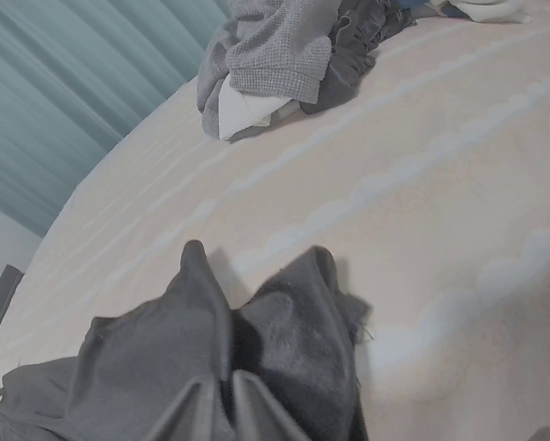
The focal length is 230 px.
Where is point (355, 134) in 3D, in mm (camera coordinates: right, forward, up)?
(59, 168, 62)

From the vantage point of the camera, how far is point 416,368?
0.235ft

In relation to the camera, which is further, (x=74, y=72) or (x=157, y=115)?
(x=74, y=72)

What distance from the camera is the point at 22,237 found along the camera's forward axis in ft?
4.735

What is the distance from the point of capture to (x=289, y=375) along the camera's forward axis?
0.312 ft

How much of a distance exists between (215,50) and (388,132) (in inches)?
9.43

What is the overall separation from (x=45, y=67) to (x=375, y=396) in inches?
74.69

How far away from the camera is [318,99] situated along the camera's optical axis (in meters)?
0.203

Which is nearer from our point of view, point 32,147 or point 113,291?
point 113,291

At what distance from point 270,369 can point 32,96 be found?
1.969m

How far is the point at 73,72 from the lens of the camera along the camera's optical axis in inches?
37.65

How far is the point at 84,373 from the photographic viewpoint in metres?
0.125

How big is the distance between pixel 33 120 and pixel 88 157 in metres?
0.510

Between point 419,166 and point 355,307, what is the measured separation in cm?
8.7

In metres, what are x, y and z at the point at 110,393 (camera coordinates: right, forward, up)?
(-0.117, 0.114, -0.128)

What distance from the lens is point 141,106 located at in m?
1.241

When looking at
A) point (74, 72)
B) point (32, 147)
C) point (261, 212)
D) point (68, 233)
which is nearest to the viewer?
point (261, 212)

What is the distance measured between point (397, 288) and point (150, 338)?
15.6 centimetres

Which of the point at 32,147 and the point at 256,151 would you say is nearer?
the point at 256,151

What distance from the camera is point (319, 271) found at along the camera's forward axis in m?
0.110

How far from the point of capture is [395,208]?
0.387ft

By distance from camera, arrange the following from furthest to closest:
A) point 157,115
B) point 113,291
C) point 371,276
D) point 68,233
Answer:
point 157,115
point 68,233
point 113,291
point 371,276

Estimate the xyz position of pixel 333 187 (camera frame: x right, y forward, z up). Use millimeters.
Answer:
(36, 146, 21)
